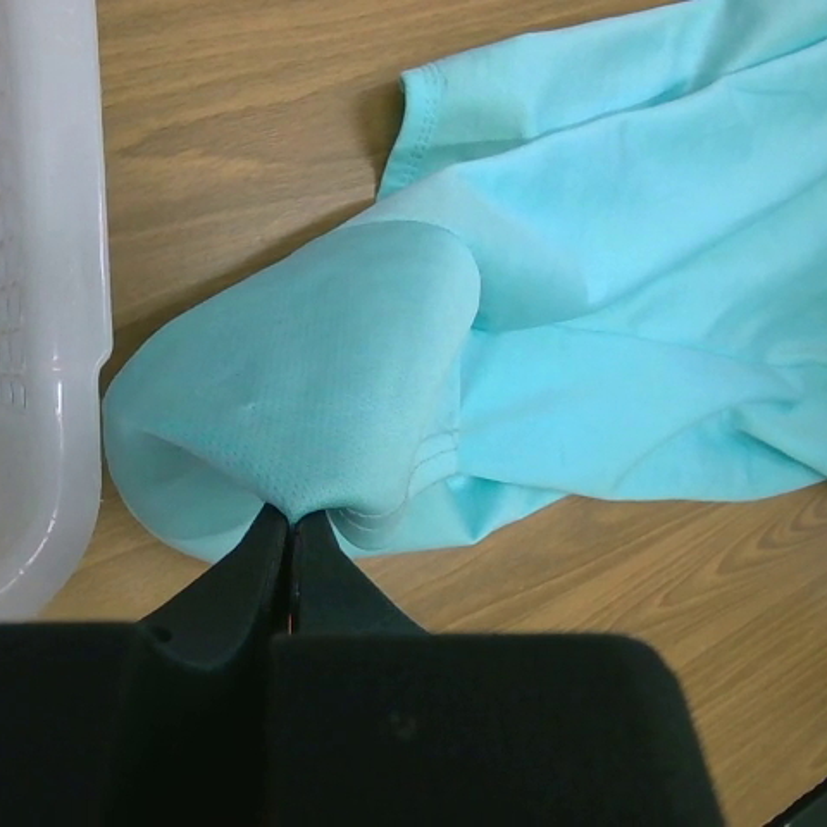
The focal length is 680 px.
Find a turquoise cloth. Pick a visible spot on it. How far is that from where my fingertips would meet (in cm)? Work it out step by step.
Where the fingertips would meet: at (294, 507), depth ≈ 14.9 cm
Turquoise cloth: at (600, 285), depth ≈ 29.9 cm
Ahead = object depth − fingertip depth = 29.9 − 14.9 = 15.0 cm
Right of the fingertips ≈ 13.0 cm
Down from the fingertips ≈ -8.0 cm
Straight-line distance = √(ahead² + right² + down²) = √(15.0² + 13.0² + (-8.0)²) = 21.4 cm
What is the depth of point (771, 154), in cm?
33.1
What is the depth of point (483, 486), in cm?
30.5
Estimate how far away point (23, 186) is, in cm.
14.0
